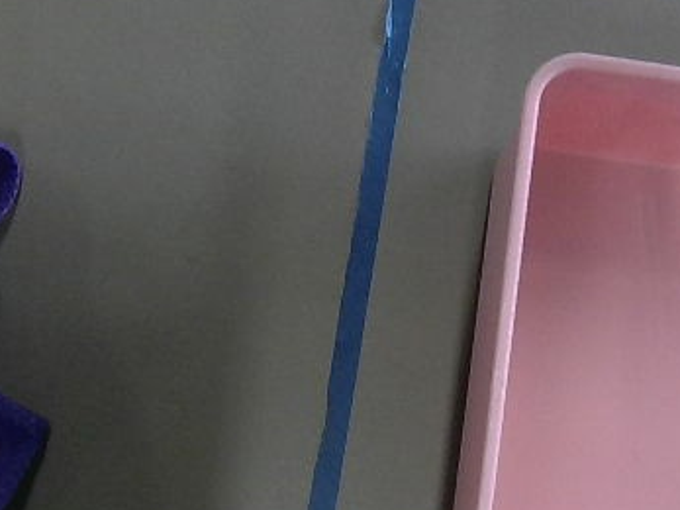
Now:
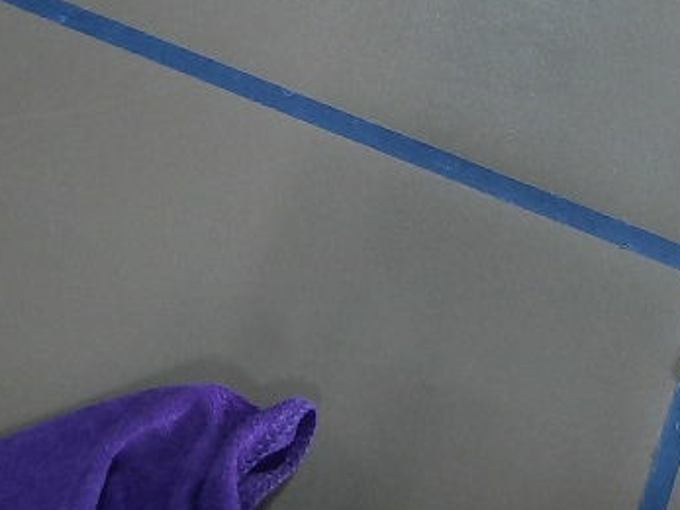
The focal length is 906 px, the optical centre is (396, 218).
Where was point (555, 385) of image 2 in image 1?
[256, 75]
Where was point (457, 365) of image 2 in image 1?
[152, 77]
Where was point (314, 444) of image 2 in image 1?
[23, 184]
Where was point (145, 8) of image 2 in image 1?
out of view
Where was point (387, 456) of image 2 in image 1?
[98, 180]
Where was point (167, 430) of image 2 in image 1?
out of view
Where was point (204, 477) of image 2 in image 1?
out of view
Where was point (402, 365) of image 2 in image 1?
[96, 89]
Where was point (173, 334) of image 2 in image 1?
out of view
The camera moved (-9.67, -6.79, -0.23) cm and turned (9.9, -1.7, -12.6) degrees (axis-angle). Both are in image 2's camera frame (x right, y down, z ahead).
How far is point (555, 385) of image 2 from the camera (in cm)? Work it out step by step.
Match in image 1: (256, 75)
Lens distortion: small
With the camera's turn undone = (256, 75) rotated by (-9.9, 1.7, 12.6) degrees = (302, 208)
Parallax in x = 302 − 555 = -253 px
Pixels from centre = 302 − 396 = -94 px
Depth = (focal length × move right − pixels from centre × move ahead) ÷ parallax = (906 × (-9.67) − (-94) × (-0.23)) ÷ (-253) = (-8761.02 − 21.62) ÷ (-253) = -8782.64 ÷ (-253) = 34.7 cm
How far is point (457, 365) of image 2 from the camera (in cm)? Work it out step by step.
Match in image 1: (152, 77)
Lens distortion: small
With the camera's turn undone = (152, 77) rotated by (-9.9, 1.7, 12.6) degrees = (203, 188)
Parallax in x = 203 − 457 = -254 px
Pixels from centre = 203 − 396 = -193 px
Depth = (focal length × move right − pixels from centre × move ahead) ÷ parallax = (906 × (-9.67) − (-193) × (-0.23)) ÷ (-254) = (-8761.02 − 44.39) ÷ (-254) = -8805.41 ÷ (-254) = 34.7 cm
